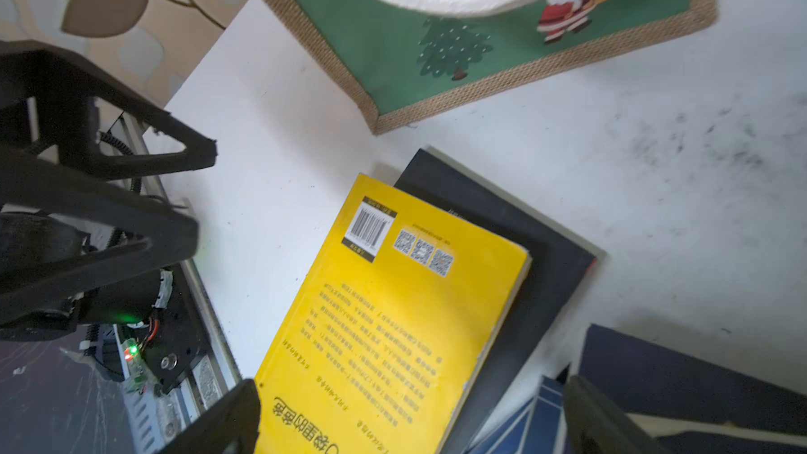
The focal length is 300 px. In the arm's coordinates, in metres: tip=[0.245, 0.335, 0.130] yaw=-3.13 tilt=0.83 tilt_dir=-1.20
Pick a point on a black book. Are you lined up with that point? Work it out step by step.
Black book: pixel (432, 181)
Where the gripper would land, going straight down: (462, 366)
Offset right in the image ≈ -0.022 m
Offset up in the image ≈ 0.122 m
Image right, in the arm's axes = (cos(yaw), sin(yaw)) = (cos(-3.13), sin(-3.13)) = (-1.000, -0.012)
Image up, in the arm's axes = (-sin(yaw), cos(yaw)) = (0.012, -1.000)
Move = offset right * image right + offset up * image up = -0.022 * (-1.000, -0.012) + 0.122 * (0.012, -1.000) = (0.023, -0.122) m
New position = tip + move = (0.245, 0.335) + (0.023, -0.122) = (0.268, 0.213) m
Distance to move = sqrt(0.023^2 + (-0.122)^2) = 0.124 m
Lined up (within 0.02 m)? 0.124 >= 0.02, so no
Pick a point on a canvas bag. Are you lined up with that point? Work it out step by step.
Canvas bag: pixel (414, 65)
Where the gripper would land, going straight down: (462, 366)
Offset right in the image ≈ -0.027 m
Offset up in the image ≈ 0.203 m
Image right, in the arm's axes = (cos(yaw), sin(yaw)) = (cos(-3.13), sin(-3.13)) = (-1.000, -0.012)
Image up, in the arm's axes = (-sin(yaw), cos(yaw)) = (0.012, -1.000)
Move = offset right * image right + offset up * image up = -0.027 * (-1.000, -0.012) + 0.203 * (0.012, -1.000) = (0.029, -0.203) m
New position = tip + move = (0.245, 0.335) + (0.029, -0.203) = (0.274, 0.132) m
Distance to move = sqrt(0.029^2 + (-0.203)^2) = 0.205 m
Lined up (within 0.02 m)? 0.205 >= 0.02, so no
